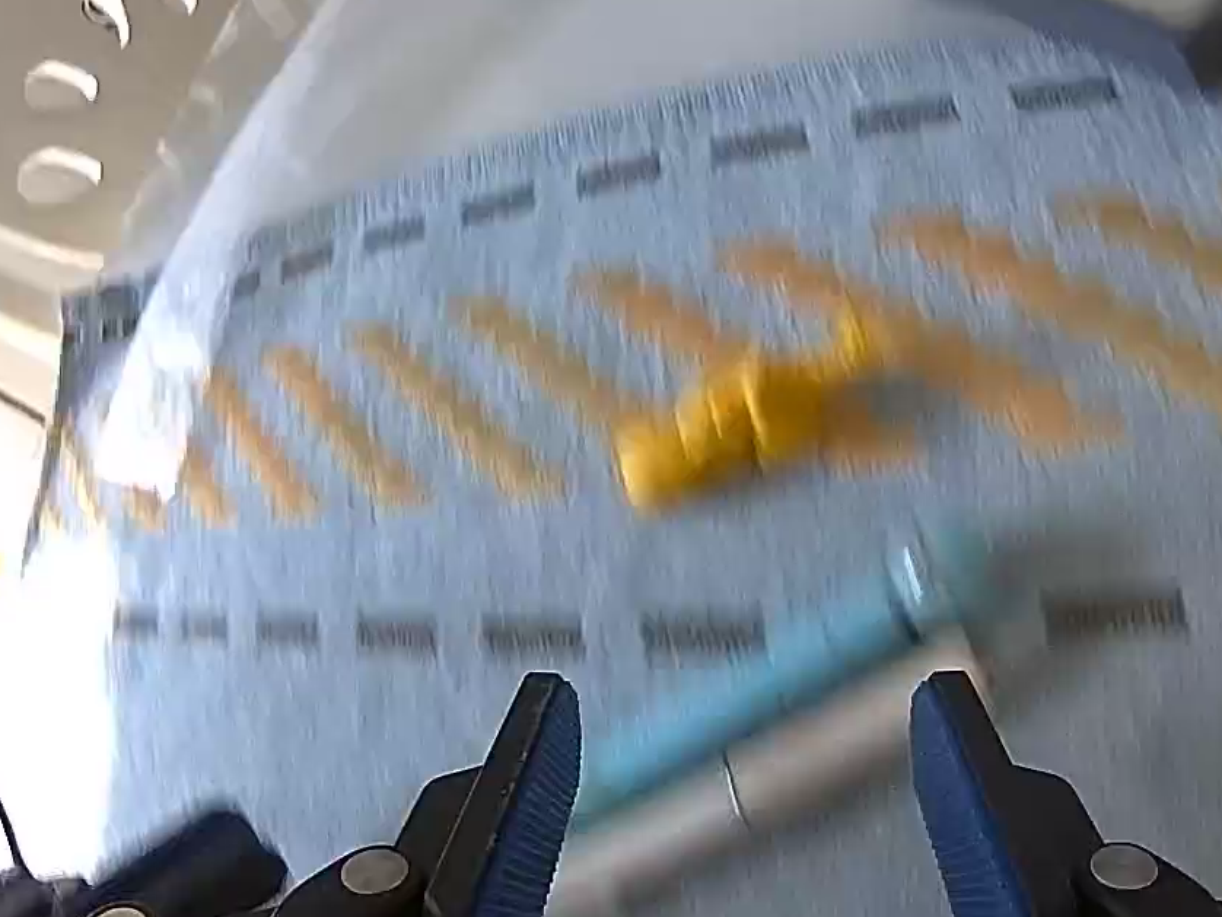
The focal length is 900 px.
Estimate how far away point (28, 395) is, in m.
0.762
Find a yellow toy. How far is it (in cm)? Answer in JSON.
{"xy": [756, 416], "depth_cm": 17.1}
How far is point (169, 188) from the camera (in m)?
0.360
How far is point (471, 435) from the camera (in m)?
0.218
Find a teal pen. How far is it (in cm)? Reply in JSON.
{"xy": [926, 588], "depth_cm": 15.2}
